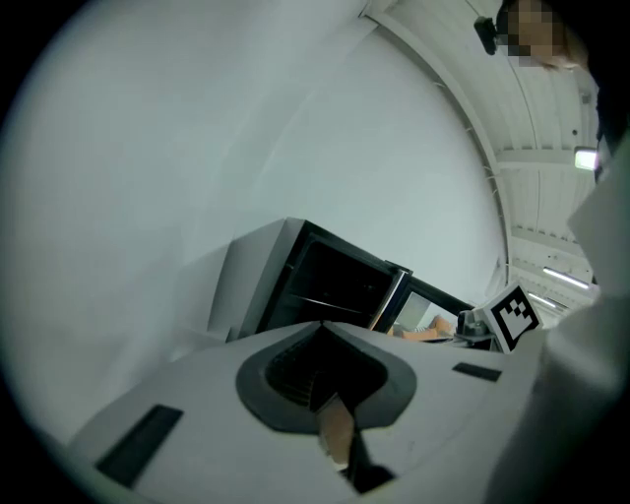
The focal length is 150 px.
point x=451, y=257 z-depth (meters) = 1.16
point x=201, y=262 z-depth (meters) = 0.51
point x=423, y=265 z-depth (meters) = 1.03
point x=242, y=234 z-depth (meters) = 0.60
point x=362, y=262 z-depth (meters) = 0.40
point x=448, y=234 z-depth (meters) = 1.06
